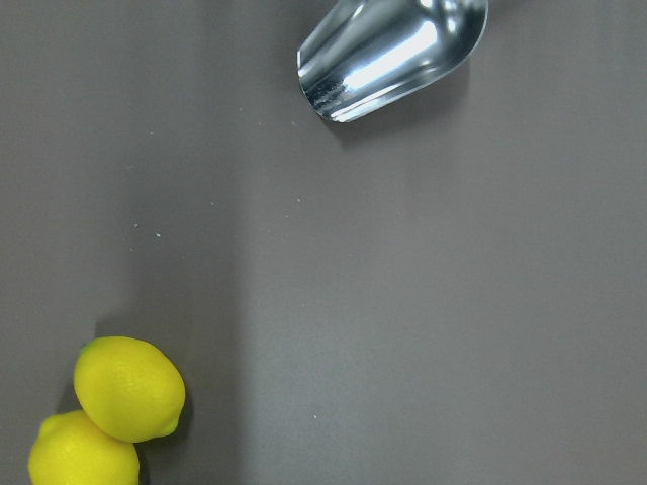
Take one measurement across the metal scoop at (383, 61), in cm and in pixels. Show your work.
True size ≈ 12.4 cm
Edges: (297, 61), (462, 61)
Size in the image = 462 - 297 = 165 px
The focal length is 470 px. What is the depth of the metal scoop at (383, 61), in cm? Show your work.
Distance from the camera = focal length * true size / size in the image = 470 * 12.4 / 165 = 35.3 cm
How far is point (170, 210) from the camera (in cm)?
38.0
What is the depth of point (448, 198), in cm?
38.0
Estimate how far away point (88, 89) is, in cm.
37.5
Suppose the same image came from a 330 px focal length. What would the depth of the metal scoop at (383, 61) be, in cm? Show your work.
Distance from the camera = focal length * true size / size in the image = 330 * 12.4 / 165 = 24.8 cm
